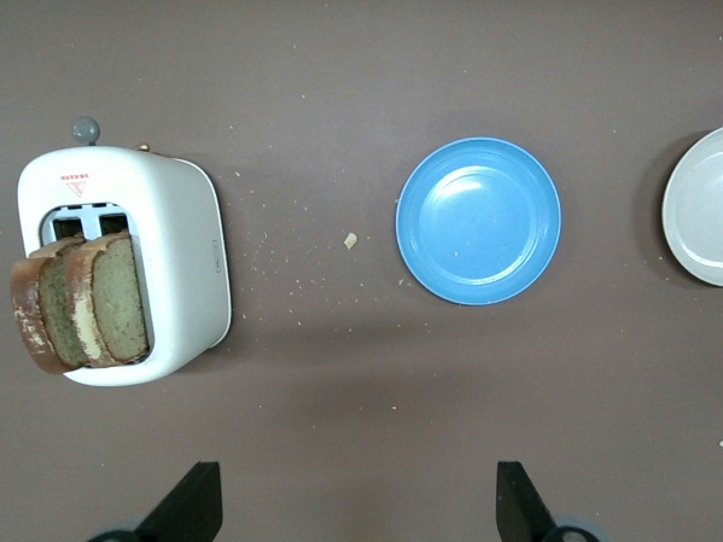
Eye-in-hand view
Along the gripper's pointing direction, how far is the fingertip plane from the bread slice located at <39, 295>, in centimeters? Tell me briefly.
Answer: Roughly 19.7 cm ahead of the tips.
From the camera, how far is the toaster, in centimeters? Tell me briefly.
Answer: Maybe 41.0 cm.
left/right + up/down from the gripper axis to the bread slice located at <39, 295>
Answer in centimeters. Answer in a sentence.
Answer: The sideways and vertical offset from the gripper's axis to the bread slice located at <39, 295> is 26.1 cm to the left and 4.5 cm up.
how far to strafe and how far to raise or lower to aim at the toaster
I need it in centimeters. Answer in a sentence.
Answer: Shift it 25.4 cm to the left and 13.0 cm up.
